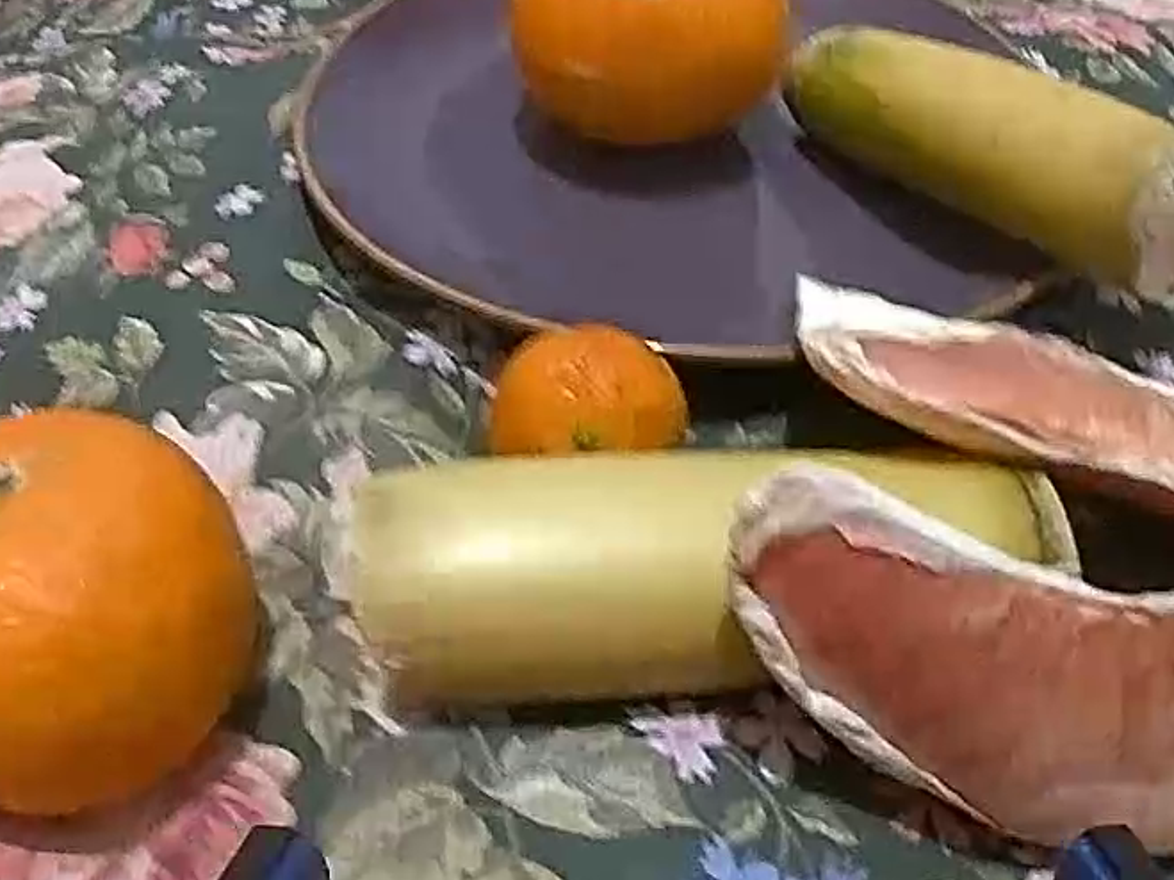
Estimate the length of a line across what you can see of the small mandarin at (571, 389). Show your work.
Actual size ≈ 3.1 cm
Edge pixels: (493, 394), (681, 383)
Size in pixels = √((681 − 493)² + (394 − 383)²) = 188 px
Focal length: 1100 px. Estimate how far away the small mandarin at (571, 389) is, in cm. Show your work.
Depth = focal length × actual size / size in pixels = 1100 × 3.1 / 188 = 18.1 cm
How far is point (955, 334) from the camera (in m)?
0.179
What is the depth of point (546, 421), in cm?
17.4
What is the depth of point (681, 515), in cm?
15.2
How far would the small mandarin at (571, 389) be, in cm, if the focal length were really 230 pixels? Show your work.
Depth = focal length × actual size / size in pixels = 230 × 3.1 / 188 = 3.8 cm
